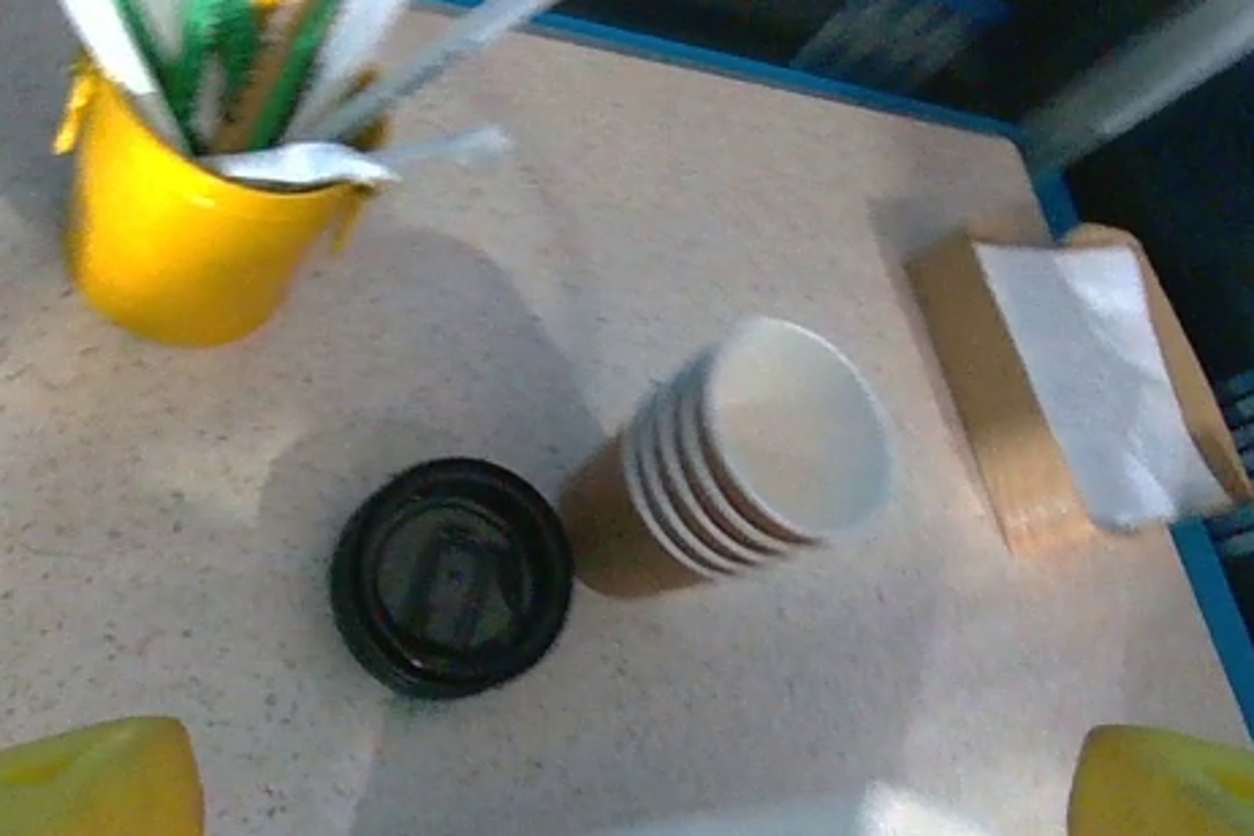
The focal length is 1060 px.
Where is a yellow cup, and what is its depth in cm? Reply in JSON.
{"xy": [185, 256], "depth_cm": 37.0}
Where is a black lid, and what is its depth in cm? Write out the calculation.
Location: (449, 590)
Edge pixels: (365, 667), (538, 494)
Span in pixels = sqrt((538 - 365)^2 + (667 - 494)^2) = 245 px
Real span: about 9.4 cm
Distance = focal length * real span / span in pixels = 1060 * 9.4 / 245 = 40.7 cm
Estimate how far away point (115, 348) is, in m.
0.410
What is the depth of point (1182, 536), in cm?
77.4
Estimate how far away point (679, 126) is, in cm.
64.7
